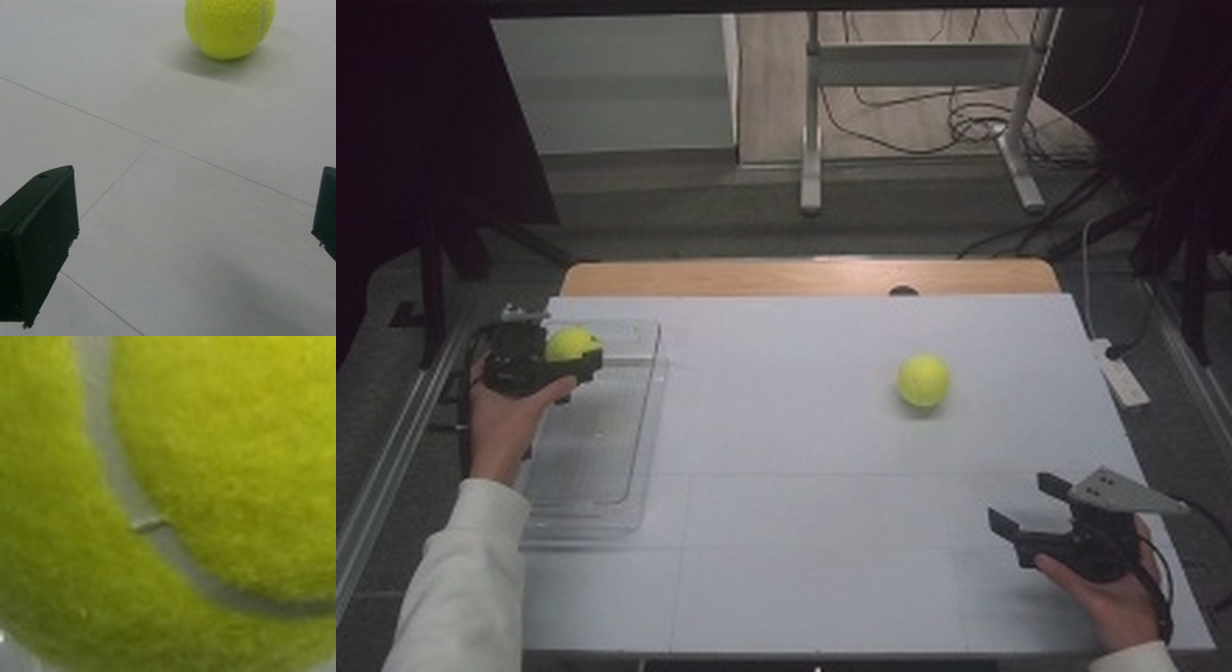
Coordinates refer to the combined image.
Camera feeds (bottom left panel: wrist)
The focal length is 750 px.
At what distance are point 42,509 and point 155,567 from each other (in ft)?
0.04

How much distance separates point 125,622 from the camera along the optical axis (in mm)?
80

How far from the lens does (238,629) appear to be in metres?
0.08

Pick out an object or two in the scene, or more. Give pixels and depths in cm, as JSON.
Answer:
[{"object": "ball", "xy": [186, 409], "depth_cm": 7.2}]

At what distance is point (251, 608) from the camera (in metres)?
0.08

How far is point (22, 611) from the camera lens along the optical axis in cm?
8.5

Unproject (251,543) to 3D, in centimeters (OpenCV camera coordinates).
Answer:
(0.8, 0.4, 7.6)

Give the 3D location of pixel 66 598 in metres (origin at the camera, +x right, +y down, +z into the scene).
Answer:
(-0.011, 0.010, 0.081)

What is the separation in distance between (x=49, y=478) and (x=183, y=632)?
0.071 feet

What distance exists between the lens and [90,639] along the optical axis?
8.3 centimetres

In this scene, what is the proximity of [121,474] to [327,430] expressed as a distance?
0.02 meters

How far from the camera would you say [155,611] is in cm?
8.0

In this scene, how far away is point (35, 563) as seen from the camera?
0.08 m

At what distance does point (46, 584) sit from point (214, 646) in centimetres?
1.9

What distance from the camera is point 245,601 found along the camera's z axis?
80 millimetres
